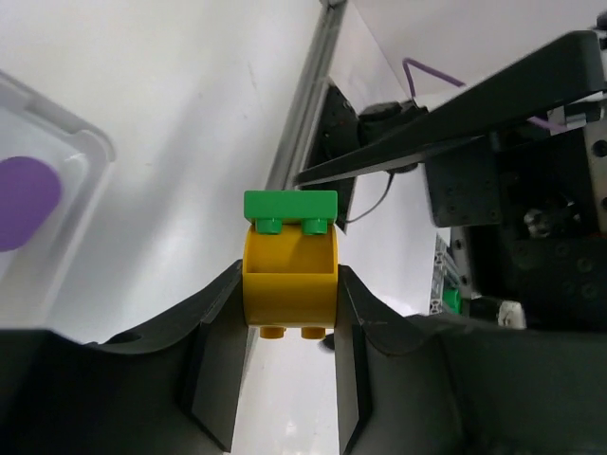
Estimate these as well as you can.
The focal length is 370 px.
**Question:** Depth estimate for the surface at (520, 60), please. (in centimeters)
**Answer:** 13.4 cm

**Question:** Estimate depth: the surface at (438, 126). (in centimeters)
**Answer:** 15.4 cm

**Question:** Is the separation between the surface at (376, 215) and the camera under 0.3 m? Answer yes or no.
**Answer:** No

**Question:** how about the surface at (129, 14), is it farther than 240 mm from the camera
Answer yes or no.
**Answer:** Yes

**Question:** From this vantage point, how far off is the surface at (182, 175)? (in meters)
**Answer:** 0.358 m

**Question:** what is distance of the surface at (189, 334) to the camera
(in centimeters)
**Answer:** 7.6 cm

